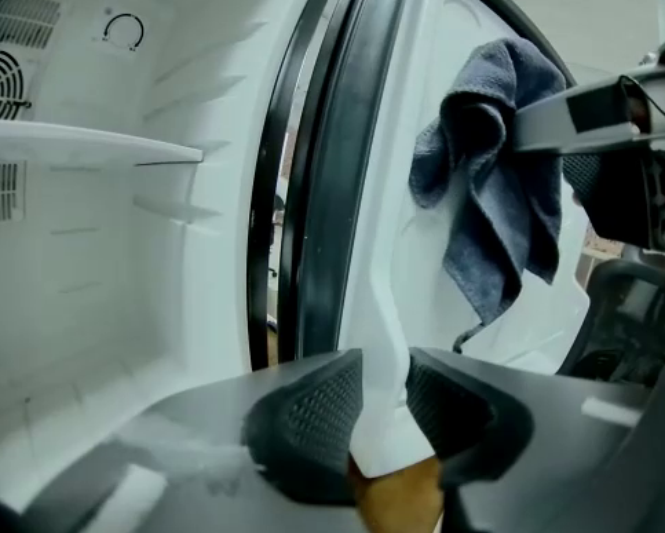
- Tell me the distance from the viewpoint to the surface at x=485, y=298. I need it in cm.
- 10.6 centimeters
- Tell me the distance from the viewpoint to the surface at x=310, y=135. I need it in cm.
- 9.0 centimeters
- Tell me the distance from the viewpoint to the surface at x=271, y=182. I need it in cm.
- 12.1 centimeters
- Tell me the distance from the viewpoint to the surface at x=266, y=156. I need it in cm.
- 11.3 centimeters
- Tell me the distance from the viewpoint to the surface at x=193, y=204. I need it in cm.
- 12.5 centimeters
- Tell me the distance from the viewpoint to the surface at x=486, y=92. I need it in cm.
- 6.1 centimeters
